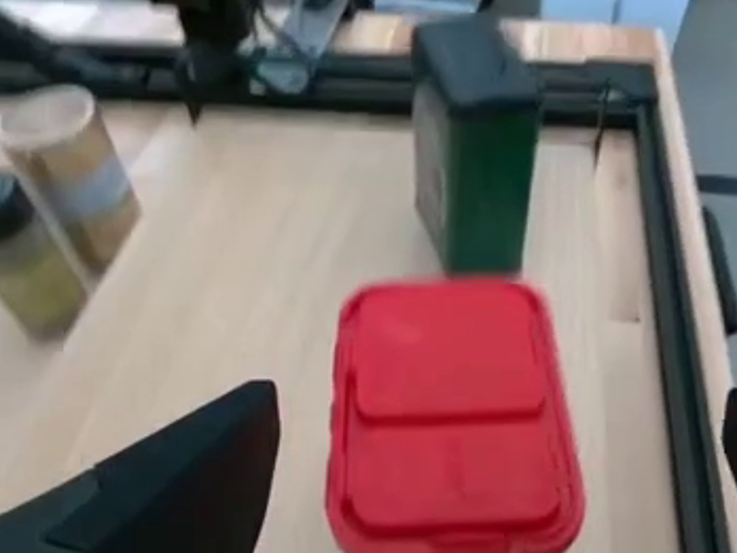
**Question:** Is the camera more than 19 in away from the spot at pixel x=494, y=166? Yes or no?
**Answer:** no

**Question:** Distance of the spot at pixel x=96, y=412 from the lens? A rough figure will do.
**Answer:** approximately 10 in

**Question:** whats closer to the camera the spot at pixel x=458, y=41 or the spot at pixel x=608, y=280
**Answer:** the spot at pixel x=458, y=41

**Question:** So how far away from us is the spot at pixel x=435, y=371 in this picture? A rough figure will do.
**Answer:** approximately 6 in

